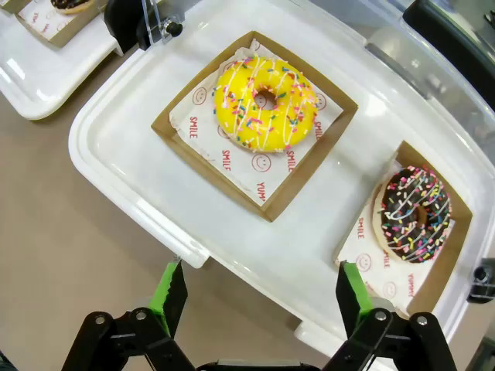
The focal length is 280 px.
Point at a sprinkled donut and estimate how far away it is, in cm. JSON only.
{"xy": [413, 209], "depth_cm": 23.7}
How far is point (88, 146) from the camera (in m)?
0.230
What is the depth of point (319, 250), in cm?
25.6
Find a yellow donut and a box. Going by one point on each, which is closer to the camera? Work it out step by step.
Yellow donut: pixel (264, 131), depth ≈ 22.8 cm
Box: pixel (295, 182), depth ≈ 25.1 cm
Comparison: 22.8 < 25.1
Closer: yellow donut
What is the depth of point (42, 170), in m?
0.242
